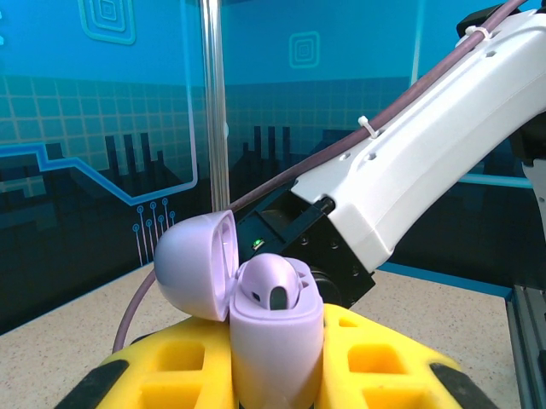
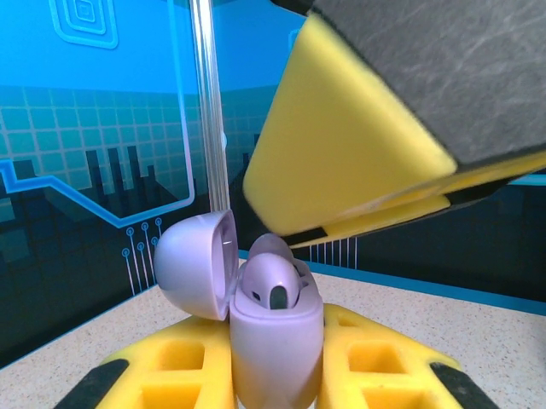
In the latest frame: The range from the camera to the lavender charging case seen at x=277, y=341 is 6 centimeters.
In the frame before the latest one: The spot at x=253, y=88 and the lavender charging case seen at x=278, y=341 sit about 85 centimeters from each other.
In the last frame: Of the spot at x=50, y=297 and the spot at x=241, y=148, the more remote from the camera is the spot at x=241, y=148.
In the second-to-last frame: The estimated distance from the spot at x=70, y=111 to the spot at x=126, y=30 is 21 centimeters.
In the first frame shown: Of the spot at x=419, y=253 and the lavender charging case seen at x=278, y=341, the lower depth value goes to the lavender charging case seen at x=278, y=341.
